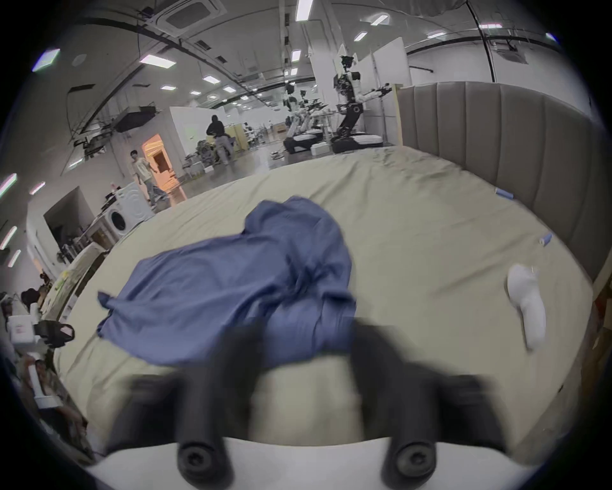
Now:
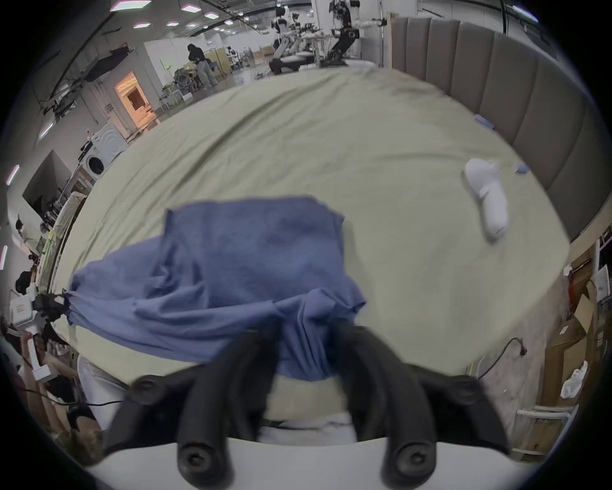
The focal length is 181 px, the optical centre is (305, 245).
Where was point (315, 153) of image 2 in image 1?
[359, 297]
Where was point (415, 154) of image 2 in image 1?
[460, 279]
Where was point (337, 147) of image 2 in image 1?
[382, 285]
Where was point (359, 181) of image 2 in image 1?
[410, 336]
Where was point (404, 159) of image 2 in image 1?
[451, 290]
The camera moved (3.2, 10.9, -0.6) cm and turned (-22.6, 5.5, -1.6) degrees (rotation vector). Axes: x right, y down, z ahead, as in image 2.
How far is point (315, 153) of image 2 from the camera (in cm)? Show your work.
In image 1: (359, 297)
Lens distortion: too large to triangulate
Estimated depth: about 24.1 cm
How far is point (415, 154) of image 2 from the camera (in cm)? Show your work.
In image 1: (460, 279)
Lens distortion: too large to triangulate
Estimated depth: about 22.0 cm
